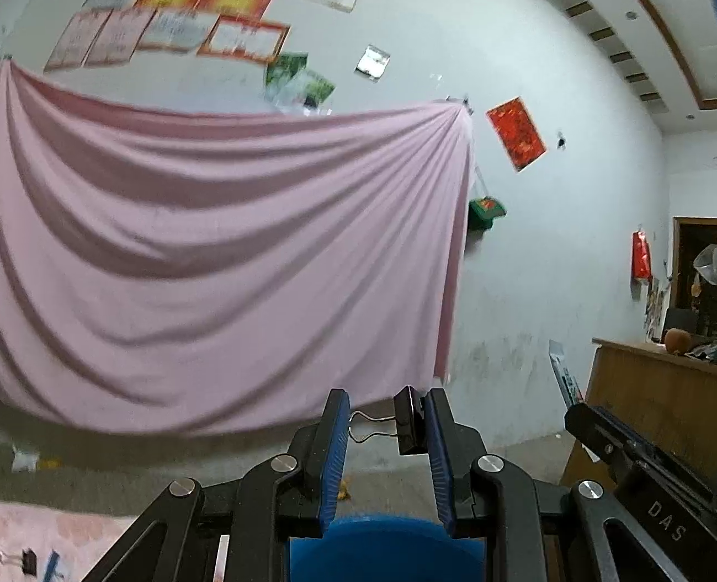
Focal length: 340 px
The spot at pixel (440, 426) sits 3.7 inches from the camera.
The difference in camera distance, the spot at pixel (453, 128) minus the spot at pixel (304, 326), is 7.0 inches.
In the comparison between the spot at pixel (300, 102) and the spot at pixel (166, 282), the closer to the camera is the spot at pixel (166, 282).
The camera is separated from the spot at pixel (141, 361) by 31.7 inches.
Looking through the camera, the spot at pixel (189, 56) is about 32.7 inches away.
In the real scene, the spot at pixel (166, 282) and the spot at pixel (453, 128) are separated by 44.8 inches, point to point.
